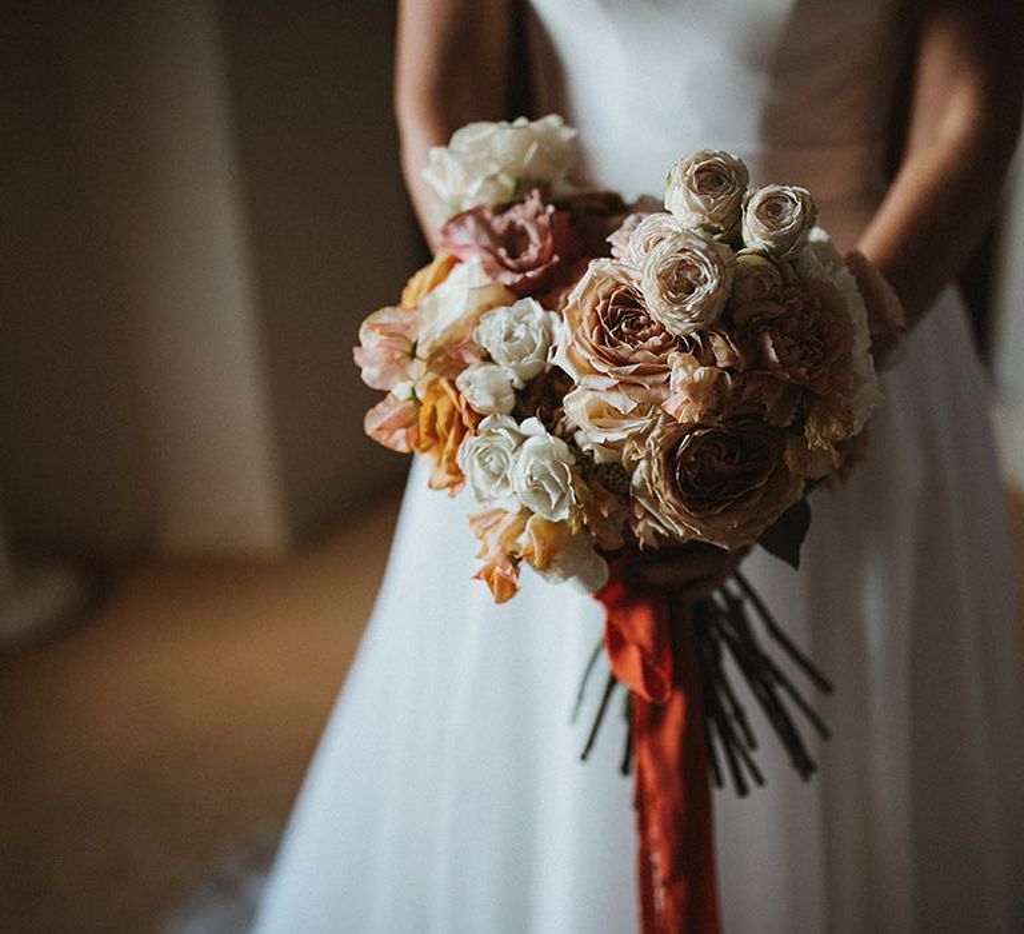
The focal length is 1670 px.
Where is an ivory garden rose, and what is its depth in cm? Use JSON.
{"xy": [500, 162], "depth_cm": 90.0}
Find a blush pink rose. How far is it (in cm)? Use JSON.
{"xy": [514, 242], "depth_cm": 86.7}
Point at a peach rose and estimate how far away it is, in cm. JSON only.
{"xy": [712, 482], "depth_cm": 77.3}
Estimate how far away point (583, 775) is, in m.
1.03
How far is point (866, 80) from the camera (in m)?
1.05
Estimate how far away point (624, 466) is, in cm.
78.1
